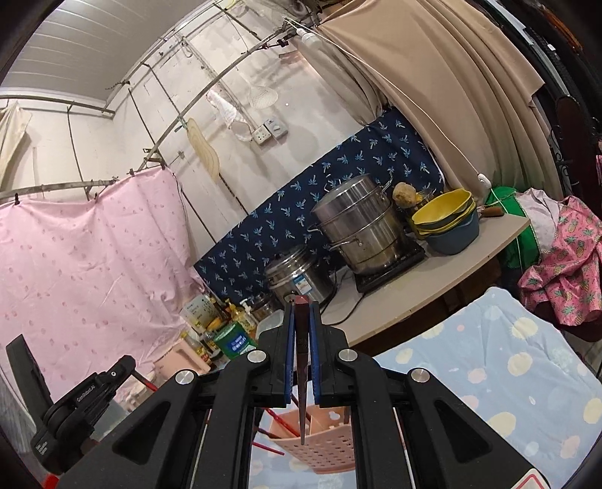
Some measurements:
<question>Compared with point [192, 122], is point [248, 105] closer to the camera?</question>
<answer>No.</answer>
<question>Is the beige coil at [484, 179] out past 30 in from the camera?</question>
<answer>Not found.</answer>
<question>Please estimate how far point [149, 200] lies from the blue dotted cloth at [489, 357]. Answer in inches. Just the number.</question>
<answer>61</answer>
